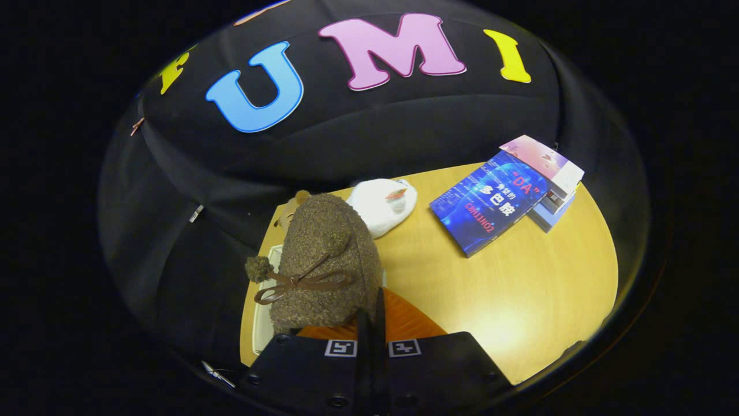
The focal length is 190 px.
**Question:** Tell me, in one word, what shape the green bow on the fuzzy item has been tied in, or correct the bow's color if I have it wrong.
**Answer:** Brown

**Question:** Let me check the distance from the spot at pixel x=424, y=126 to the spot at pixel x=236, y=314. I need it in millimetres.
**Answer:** roughly 1266 mm

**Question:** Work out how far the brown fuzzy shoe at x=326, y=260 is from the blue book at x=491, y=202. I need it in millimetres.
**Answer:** roughly 379 mm

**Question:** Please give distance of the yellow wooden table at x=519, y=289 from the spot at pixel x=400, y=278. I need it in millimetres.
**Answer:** roughly 267 mm

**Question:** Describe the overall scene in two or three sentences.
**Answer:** A wide, round fisheye view shows a light wooden tabletop holding a fuzzy brown slipper-like item with a bow, a white object and some printed books or boxes. Behind the table is a dark fabric backdrop with large colorful letters on it. Black gripper parts with square printed markers are visible at the bottom edge.

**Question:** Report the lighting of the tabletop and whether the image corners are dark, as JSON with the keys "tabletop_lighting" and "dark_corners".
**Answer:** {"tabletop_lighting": "bright, with a glare spot toward the lower right", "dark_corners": true}

